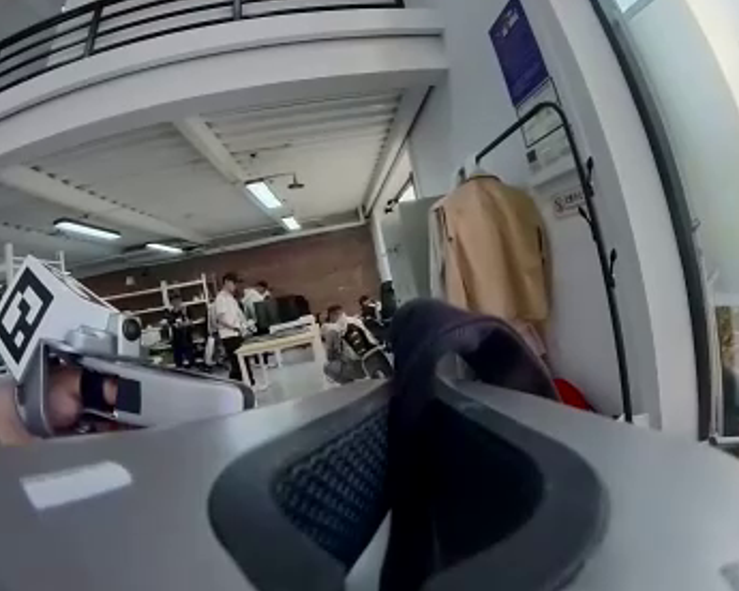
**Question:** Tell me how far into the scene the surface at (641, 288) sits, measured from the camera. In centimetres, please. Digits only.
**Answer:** 88.7

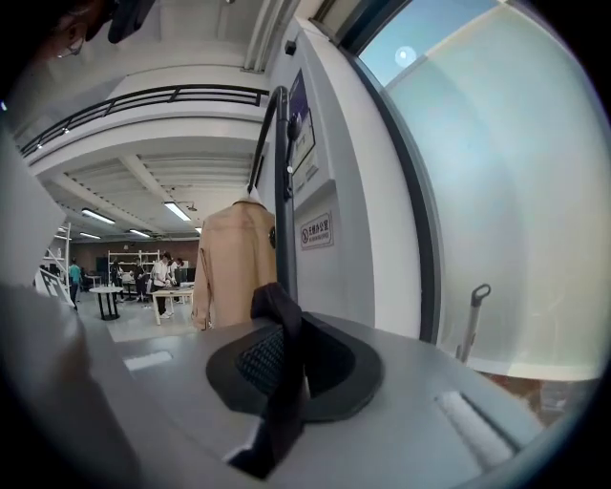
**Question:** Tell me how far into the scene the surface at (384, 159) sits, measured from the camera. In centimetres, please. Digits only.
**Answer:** 38.5

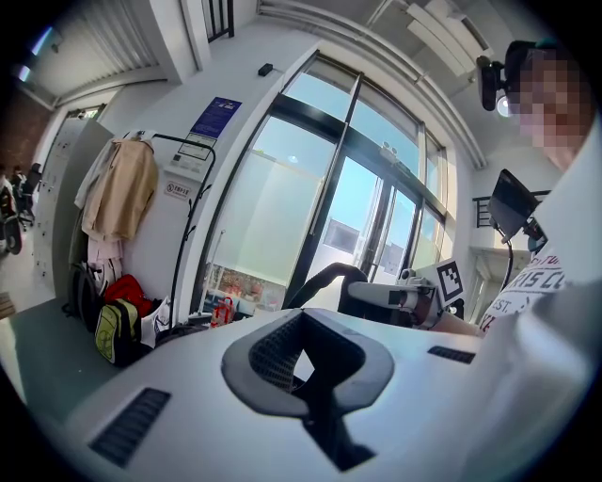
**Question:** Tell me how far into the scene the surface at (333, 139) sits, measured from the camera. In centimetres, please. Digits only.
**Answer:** 148.0

